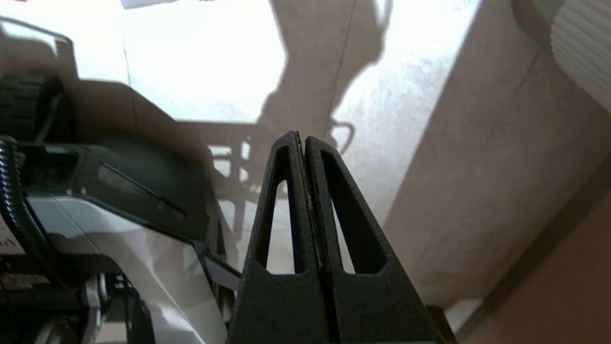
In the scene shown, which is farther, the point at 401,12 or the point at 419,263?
the point at 419,263

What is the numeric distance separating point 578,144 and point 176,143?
0.74 meters

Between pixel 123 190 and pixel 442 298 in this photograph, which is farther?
pixel 442 298

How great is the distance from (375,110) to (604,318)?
654 mm

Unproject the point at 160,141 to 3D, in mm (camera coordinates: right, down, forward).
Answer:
(-238, -49, 652)

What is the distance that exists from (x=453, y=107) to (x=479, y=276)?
0.61 metres

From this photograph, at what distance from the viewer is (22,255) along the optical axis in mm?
421

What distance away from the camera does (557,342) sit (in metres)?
0.98

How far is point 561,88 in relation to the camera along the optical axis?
2.322ft

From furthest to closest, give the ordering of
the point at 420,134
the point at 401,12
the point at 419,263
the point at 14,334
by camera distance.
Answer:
the point at 419,263 → the point at 420,134 → the point at 401,12 → the point at 14,334

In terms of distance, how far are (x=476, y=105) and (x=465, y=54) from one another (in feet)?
0.36

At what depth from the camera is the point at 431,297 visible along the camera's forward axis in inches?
45.89

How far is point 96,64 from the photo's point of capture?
0.54 meters

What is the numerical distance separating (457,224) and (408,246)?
0.383 ft

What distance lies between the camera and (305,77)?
2.006 ft

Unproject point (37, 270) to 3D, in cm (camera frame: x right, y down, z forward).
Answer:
(-30.7, 11.3, 44.6)

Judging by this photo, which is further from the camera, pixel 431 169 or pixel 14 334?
pixel 431 169

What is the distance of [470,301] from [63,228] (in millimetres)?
1124

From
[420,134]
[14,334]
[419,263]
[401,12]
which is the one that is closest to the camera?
[14,334]

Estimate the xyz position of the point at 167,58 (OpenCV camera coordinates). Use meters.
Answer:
(-0.194, -0.159, 0.556)

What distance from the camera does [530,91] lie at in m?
0.70

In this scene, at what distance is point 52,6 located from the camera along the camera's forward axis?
47.6 cm

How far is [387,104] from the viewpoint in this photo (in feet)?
2.21
